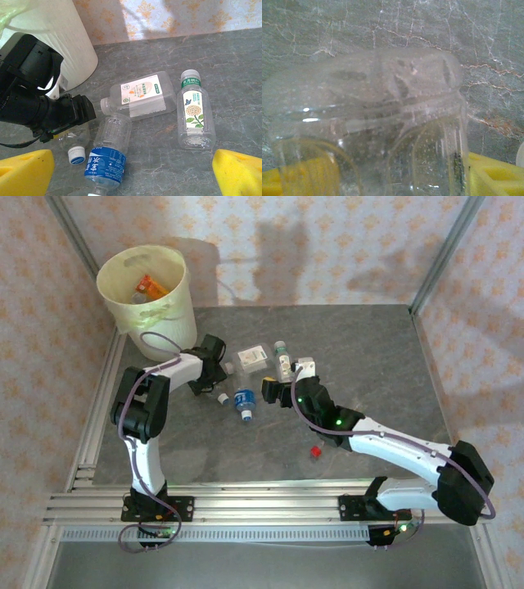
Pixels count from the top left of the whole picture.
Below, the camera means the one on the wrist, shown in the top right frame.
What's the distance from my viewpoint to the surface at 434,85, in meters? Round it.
0.09
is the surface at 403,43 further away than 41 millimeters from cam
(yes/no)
Yes.
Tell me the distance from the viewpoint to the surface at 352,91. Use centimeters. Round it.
9
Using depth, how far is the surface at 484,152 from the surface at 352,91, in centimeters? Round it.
9
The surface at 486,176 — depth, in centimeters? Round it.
6
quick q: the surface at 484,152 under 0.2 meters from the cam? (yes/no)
Yes.
